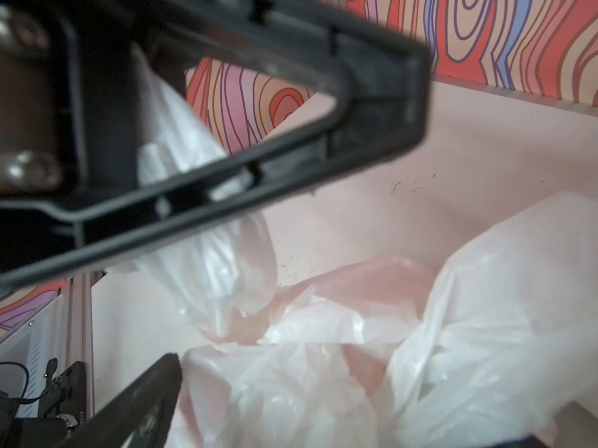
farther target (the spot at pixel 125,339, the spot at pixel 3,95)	spot at pixel 125,339
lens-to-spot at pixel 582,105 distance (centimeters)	32.9
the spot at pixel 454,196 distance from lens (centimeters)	31.1
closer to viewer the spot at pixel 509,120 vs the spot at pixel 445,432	spot at pixel 445,432
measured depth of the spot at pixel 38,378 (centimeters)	41.0
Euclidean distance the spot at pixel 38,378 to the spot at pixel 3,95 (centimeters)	58.4
